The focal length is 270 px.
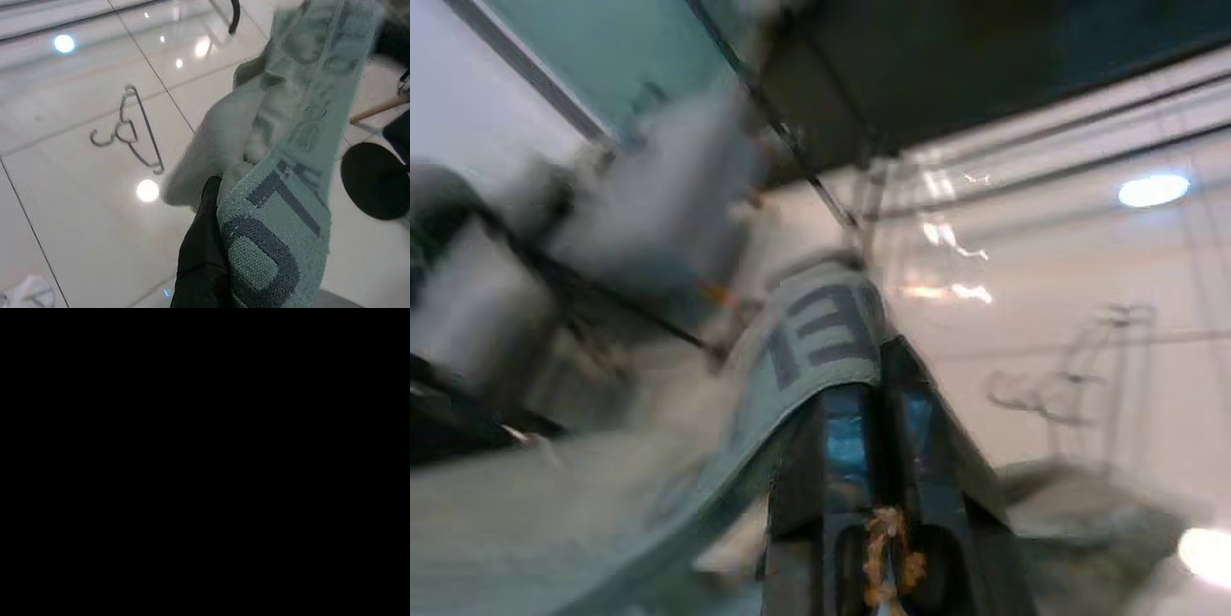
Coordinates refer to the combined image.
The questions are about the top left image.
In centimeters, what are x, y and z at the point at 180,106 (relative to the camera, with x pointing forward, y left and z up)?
(93.1, 8.8, 16.8)

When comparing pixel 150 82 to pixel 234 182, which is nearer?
pixel 234 182

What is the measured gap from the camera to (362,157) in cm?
104.8

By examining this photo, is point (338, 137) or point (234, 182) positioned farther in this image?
point (338, 137)

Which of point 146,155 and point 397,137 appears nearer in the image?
point 146,155

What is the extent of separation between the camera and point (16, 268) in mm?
673

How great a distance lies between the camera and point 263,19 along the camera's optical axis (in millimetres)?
1176

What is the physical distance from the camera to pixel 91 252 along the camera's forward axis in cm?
72.2

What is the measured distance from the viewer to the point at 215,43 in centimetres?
106.0

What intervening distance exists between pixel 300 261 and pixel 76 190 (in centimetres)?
80.2

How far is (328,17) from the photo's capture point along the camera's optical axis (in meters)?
0.204

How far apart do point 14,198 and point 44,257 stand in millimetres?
181

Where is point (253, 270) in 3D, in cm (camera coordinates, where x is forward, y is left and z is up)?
(6.8, -1.3, -3.0)

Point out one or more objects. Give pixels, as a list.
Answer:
- hanger (133, 135)

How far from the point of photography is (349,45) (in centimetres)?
19.6

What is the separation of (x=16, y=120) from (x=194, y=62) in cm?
61.9

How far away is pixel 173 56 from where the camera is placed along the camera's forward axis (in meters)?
0.992

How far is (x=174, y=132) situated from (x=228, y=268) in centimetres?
83.7
